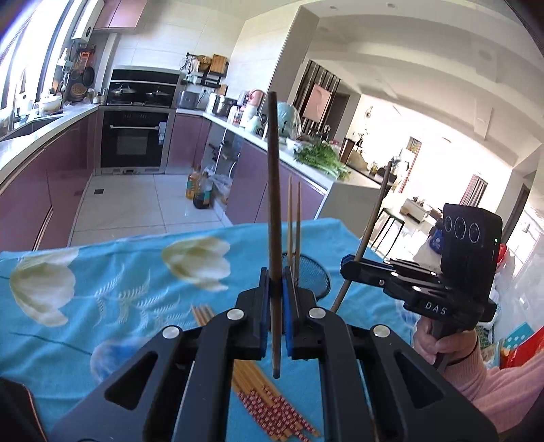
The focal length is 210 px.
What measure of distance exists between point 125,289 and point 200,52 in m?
2.926

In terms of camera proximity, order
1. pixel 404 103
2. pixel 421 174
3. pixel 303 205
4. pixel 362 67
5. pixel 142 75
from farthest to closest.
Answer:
pixel 421 174 > pixel 404 103 > pixel 362 67 > pixel 142 75 > pixel 303 205

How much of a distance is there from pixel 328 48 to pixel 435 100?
2.108 m

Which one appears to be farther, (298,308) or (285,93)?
(285,93)

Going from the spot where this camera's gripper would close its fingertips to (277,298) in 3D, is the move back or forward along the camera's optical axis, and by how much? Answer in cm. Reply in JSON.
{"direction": "back", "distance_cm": 2.2}

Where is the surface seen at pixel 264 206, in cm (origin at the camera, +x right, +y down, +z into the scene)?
(-6.2, -8.3, 127.3)

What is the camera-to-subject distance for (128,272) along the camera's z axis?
0.844ft

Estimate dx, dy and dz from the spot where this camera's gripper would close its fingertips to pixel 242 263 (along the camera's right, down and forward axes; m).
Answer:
(-0.060, 0.047, 0.253)

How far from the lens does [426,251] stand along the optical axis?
120.26 inches

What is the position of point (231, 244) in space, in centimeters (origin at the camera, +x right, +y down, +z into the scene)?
(-8.6, 4.9, 41.0)

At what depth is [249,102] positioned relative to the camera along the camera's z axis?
1711mm

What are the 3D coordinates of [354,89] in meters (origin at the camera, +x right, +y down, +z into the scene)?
(1.813, -2.937, 3.796)

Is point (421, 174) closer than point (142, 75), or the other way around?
point (142, 75)

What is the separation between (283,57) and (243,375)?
2.119 meters

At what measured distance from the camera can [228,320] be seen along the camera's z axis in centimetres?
7.5

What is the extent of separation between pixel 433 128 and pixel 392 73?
2.594m

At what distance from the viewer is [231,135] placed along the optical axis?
1657 millimetres

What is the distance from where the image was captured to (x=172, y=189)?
77.64 inches

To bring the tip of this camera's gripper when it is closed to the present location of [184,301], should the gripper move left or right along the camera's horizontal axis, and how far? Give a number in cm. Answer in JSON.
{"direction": "left", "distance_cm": 13.2}

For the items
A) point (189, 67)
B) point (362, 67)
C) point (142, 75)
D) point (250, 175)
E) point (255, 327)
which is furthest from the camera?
point (362, 67)

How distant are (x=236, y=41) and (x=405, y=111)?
419.2 cm

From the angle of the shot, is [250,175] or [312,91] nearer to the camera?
[250,175]

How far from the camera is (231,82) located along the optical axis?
219.5cm

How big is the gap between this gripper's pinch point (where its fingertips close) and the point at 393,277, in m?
0.106

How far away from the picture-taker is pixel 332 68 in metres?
3.073

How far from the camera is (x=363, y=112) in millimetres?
4181

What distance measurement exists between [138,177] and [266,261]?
86.64 inches
